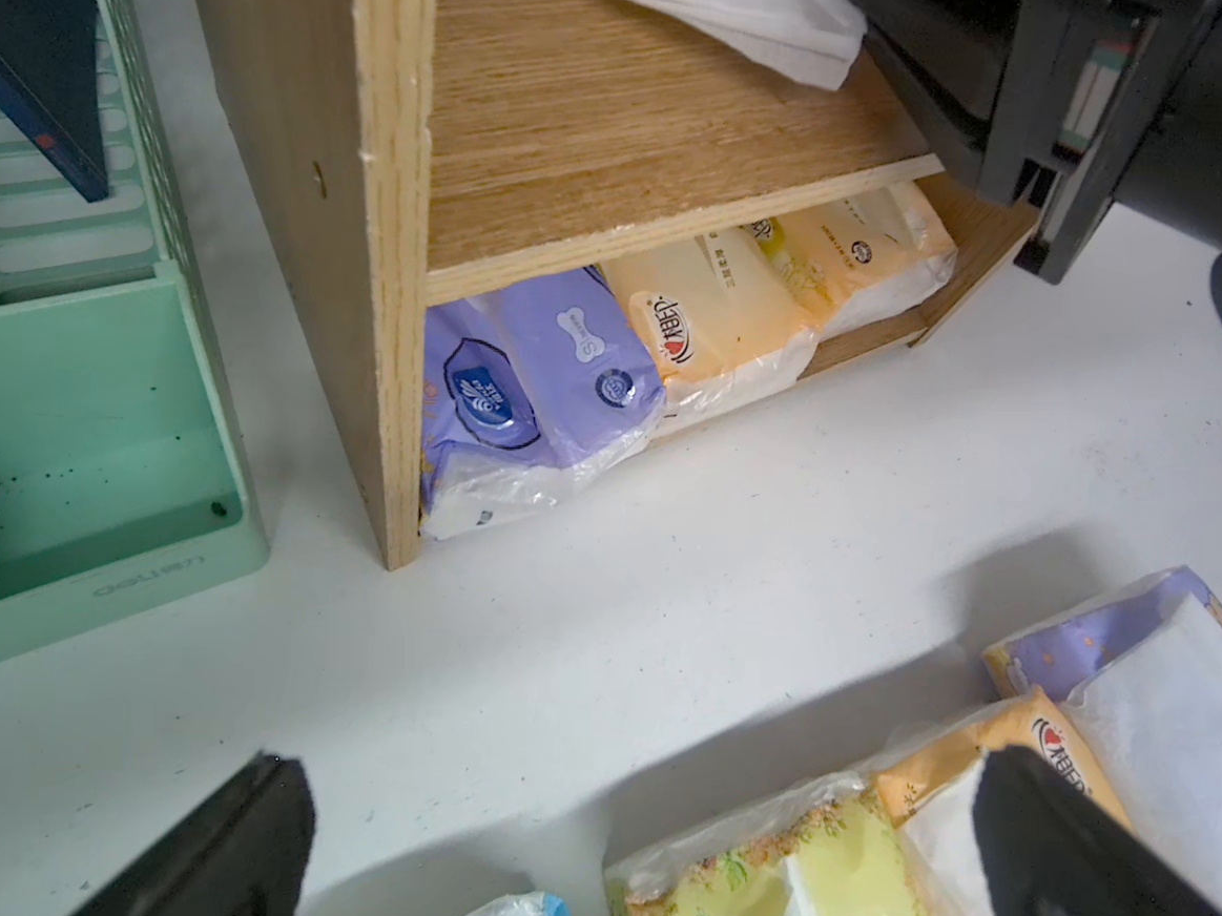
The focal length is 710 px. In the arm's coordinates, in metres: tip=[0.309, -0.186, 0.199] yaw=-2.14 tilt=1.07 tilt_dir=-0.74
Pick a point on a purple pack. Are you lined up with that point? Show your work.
Purple pack: pixel (1050, 657)
Spot straight below the gripper: (495, 841)
Error right in the image ≈ 0.218 m
Error up in the image ≈ 0.060 m
Image right, in the arm's axes = (cos(yaw), sin(yaw)) = (cos(-2.14), sin(-2.14)) = (-0.539, -0.842)
Image up, in the arm's axes = (-sin(yaw), cos(yaw)) = (0.842, -0.539)
Move = error right × image right + error up × image up = 0.218 × (-0.539, -0.842) + 0.060 × (0.842, -0.539) = (-0.067, -0.216) m
New position = tip + move = (0.309, -0.186) + (-0.067, -0.216) = (0.242, -0.402) m
Distance to move = √((-0.067)² + (-0.216)²) = 0.226 m
Lined up (within 0.02 m)? 0.226 ≥ 0.02, so no
